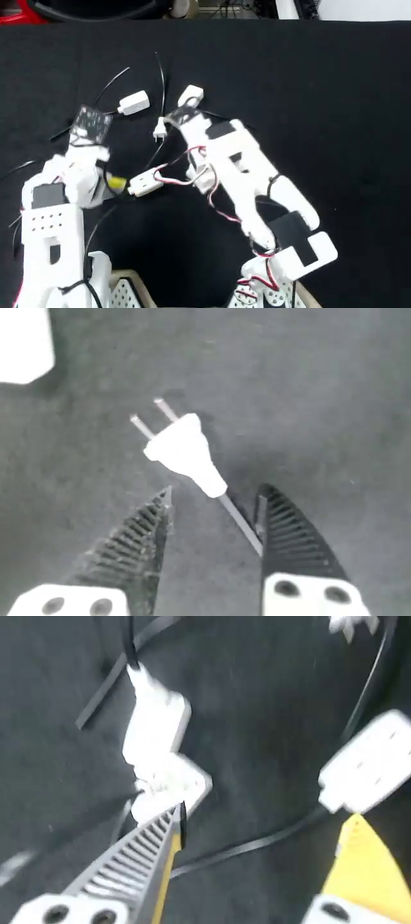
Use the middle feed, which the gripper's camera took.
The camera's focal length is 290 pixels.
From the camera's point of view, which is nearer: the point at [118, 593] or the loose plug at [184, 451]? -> It's the point at [118, 593].
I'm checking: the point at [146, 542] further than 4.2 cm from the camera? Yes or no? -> Yes
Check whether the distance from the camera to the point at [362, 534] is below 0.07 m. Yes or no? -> No
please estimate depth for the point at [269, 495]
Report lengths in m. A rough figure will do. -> Maybe 0.12 m.
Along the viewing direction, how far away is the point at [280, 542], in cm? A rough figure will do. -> Close to 9 cm.
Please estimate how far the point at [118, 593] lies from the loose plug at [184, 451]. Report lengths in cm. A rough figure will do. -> ~7 cm
